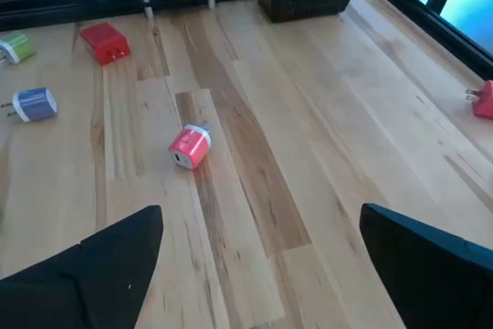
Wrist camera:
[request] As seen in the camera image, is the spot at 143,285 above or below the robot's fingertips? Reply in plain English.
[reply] The spot at 143,285 appears below the robot's fingertips in the camera image.
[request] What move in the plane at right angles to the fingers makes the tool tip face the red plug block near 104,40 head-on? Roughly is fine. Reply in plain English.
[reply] 8 inches left and 3 inches up in the gripper's own frame.
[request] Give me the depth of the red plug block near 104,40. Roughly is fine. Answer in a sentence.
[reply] The camera is 16 inches from the red plug block near 104,40.
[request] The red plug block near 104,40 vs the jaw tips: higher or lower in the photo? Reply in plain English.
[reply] The red plug block near 104,40 is higher in the photo.
